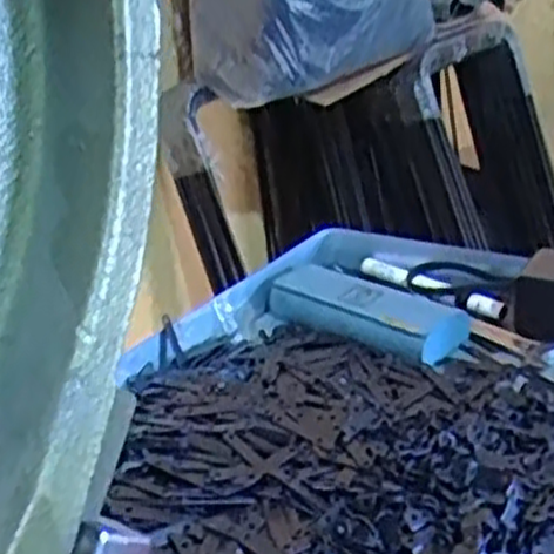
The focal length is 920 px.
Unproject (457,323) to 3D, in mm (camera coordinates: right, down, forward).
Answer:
(136, 35, 693)

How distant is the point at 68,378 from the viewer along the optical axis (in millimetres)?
212

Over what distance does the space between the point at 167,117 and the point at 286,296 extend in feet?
2.70

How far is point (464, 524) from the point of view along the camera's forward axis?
1.514ft

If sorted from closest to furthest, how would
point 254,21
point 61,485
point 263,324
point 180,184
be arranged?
point 61,485
point 263,324
point 254,21
point 180,184

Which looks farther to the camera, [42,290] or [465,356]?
[465,356]

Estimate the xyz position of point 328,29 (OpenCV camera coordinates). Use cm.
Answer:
(7.5, -36.4, 137.6)

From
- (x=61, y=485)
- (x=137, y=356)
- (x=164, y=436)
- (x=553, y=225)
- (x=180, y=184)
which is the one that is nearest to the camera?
(x=61, y=485)

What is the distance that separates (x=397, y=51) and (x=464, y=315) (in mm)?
919

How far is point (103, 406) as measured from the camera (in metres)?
0.22

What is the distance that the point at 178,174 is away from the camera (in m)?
1.56

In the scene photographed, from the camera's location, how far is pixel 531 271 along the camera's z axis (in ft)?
2.17

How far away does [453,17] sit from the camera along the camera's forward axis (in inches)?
62.08

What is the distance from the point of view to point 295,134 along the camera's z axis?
66.82 inches

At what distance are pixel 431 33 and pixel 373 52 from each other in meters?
0.14

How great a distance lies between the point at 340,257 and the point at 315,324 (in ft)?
0.44

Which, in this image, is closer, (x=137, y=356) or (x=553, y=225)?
(x=137, y=356)

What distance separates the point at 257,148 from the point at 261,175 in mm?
60

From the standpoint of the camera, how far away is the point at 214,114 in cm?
183.1

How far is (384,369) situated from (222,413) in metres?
0.13

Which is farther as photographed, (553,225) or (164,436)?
(553,225)

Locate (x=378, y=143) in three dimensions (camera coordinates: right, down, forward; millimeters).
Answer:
(180, -236, 1646)

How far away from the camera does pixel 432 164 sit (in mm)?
1612
